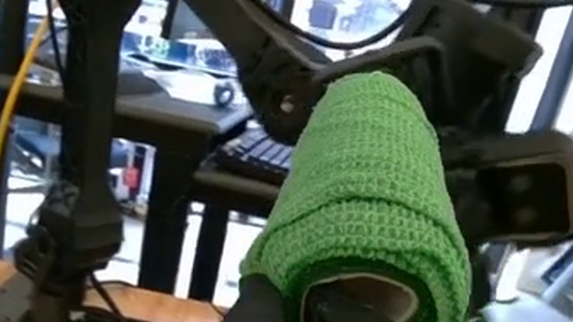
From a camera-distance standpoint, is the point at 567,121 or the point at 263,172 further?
the point at 567,121

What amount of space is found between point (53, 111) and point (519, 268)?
9.621 feet

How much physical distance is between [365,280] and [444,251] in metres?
0.015

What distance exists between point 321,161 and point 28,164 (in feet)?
9.936

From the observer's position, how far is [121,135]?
88.6 centimetres

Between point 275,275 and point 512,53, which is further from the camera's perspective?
point 512,53

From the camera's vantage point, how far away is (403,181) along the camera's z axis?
108 mm

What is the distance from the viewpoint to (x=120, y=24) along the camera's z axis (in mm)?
493

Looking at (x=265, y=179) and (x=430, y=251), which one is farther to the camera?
(x=265, y=179)

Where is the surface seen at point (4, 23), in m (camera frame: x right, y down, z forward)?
(-0.499, -0.245, 0.943)

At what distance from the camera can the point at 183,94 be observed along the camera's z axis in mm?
1053

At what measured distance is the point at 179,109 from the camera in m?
0.930

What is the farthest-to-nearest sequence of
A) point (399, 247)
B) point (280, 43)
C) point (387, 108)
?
point (280, 43) → point (387, 108) → point (399, 247)

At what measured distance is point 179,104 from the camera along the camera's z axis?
960mm

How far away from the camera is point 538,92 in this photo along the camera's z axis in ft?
10.864

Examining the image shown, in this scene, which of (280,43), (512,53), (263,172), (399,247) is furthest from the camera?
(263,172)

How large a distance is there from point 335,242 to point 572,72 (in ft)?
11.450

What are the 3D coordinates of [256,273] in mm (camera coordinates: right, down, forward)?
(-6, 21, 102)

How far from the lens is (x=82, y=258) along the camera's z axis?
20.25 inches

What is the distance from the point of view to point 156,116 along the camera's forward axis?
876 mm

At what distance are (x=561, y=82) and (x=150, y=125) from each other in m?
2.943

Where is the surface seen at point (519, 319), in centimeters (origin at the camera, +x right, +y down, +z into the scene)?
(118.7, 82.0, 290.4)

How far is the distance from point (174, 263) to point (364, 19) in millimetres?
2604
